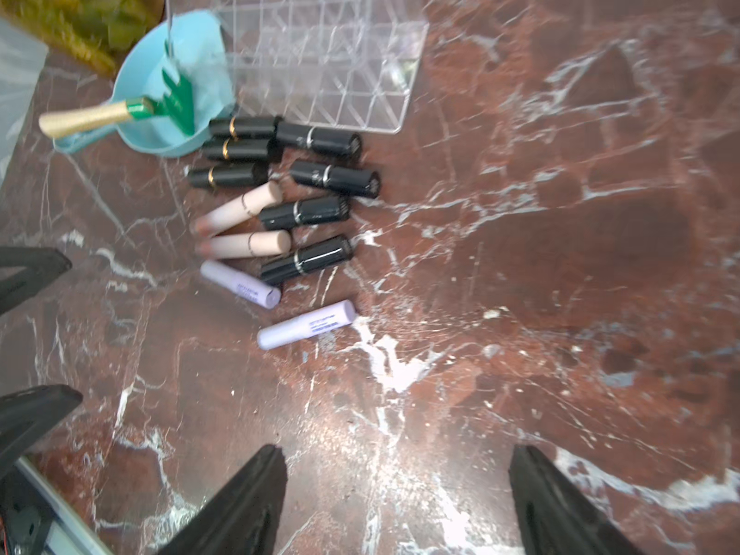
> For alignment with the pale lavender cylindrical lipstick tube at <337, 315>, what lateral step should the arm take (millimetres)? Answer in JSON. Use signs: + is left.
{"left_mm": 44}
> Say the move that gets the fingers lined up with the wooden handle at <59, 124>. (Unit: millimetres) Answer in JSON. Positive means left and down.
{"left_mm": 341, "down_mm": -79}
